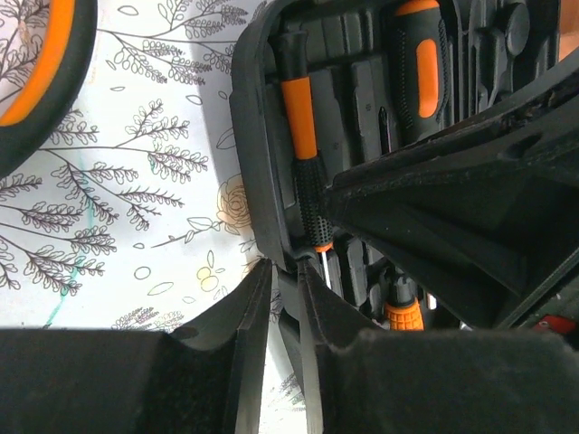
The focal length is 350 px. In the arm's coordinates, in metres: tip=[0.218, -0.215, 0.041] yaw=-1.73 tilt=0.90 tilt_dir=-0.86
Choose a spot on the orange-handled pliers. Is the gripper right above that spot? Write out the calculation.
Orange-handled pliers: pixel (51, 89)
Where the gripper would land: (282, 265)
Gap right in the image ~ -0.073 m
Gap up in the image ~ 0.066 m
Image right, in the arm's axes = (cos(yaw), sin(yaw)) = (cos(-1.73), sin(-1.73)) = (-0.159, -0.987)
Image up, in the arm's axes = (-sin(yaw), cos(yaw)) = (0.987, -0.159)
Move = gap right * image right + gap up * image up = -0.073 * (-0.159, -0.987) + 0.066 * (0.987, -0.159) = (0.077, 0.062) m
Goal = tip + move = (0.218, -0.215) + (0.077, 0.062) = (0.295, -0.153) m
Length of the move = sqrt(0.077**2 + 0.062**2) = 0.099 m
Lined up (within 0.02 m)? 0.099 >= 0.02, so no
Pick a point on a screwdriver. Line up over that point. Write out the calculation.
Screwdriver: pixel (288, 44)
Where the gripper would land: (282, 265)
Gap right in the image ~ 0.001 m
Gap up in the image ~ 0.086 m
Image right, in the arm's axes = (cos(yaw), sin(yaw)) = (cos(-1.73), sin(-1.73)) = (-0.159, -0.987)
Image up, in the arm's axes = (-sin(yaw), cos(yaw)) = (0.987, -0.159)
Move = gap right * image right + gap up * image up = 0.001 * (-0.159, -0.987) + 0.086 * (0.987, -0.159) = (0.085, -0.015) m
Goal = tip + move = (0.218, -0.215) + (0.085, -0.015) = (0.303, -0.230) m
Length of the move = sqrt(0.085**2 + (-0.015)**2) = 0.086 m
Lined up already (within 0.02 m)? 0.086 >= 0.02, so no
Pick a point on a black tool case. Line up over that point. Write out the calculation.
Black tool case: pixel (358, 127)
Where the gripper would land: (282, 265)
Gap right in the image ~ 0.049 m
Gap up in the image ~ 0.057 m
Image right, in the arm's axes = (cos(yaw), sin(yaw)) = (cos(-1.73), sin(-1.73)) = (-0.159, -0.987)
Image up, in the arm's axes = (-sin(yaw), cos(yaw)) = (0.987, -0.159)
Move = gap right * image right + gap up * image up = 0.049 * (-0.159, -0.987) + 0.057 * (0.987, -0.159) = (0.048, -0.057) m
Goal = tip + move = (0.218, -0.215) + (0.048, -0.057) = (0.266, -0.272) m
Length of the move = sqrt(0.048**2 + (-0.057)**2) = 0.075 m
Lined up already (within 0.02 m)? 0.075 >= 0.02, so no
